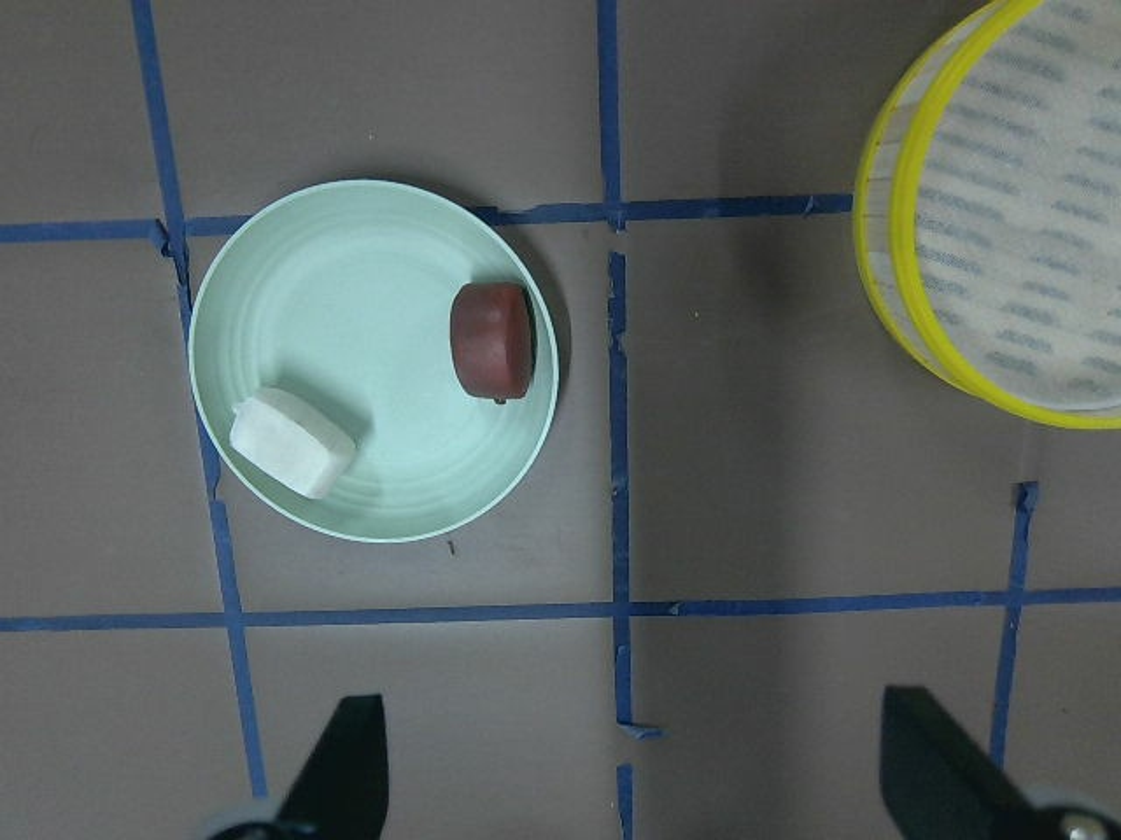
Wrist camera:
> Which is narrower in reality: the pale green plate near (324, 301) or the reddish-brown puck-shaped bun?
the reddish-brown puck-shaped bun
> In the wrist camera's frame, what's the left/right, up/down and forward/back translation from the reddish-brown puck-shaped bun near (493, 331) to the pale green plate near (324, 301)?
9.6 cm to the left, 2.1 cm up, 4.0 cm forward
